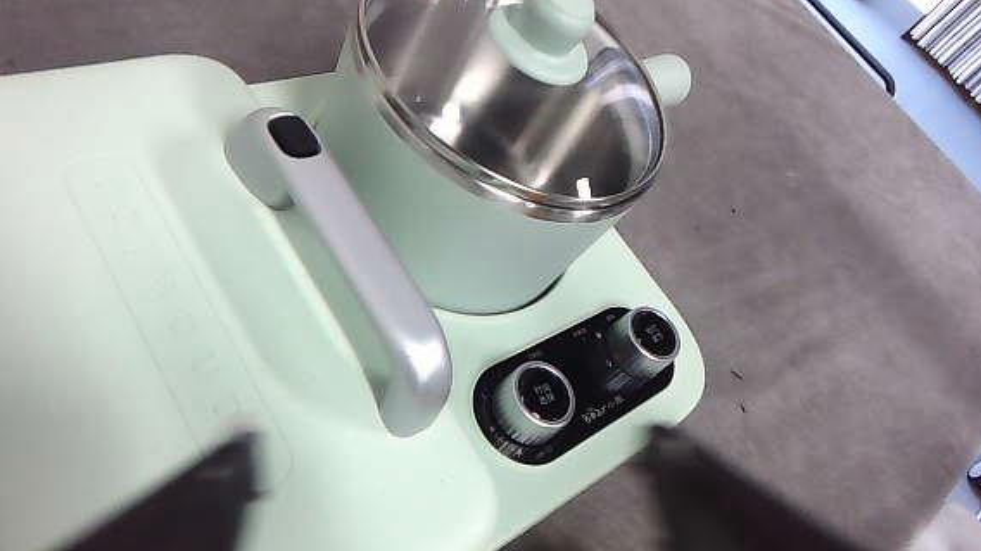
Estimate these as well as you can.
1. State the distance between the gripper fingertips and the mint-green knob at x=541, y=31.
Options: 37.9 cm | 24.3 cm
24.3 cm
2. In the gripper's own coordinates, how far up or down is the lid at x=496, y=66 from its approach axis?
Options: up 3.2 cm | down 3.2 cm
up 3.2 cm
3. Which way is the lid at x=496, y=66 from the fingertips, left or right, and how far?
right 1.7 cm
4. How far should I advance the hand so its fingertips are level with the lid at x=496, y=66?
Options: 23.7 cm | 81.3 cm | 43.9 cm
23.7 cm
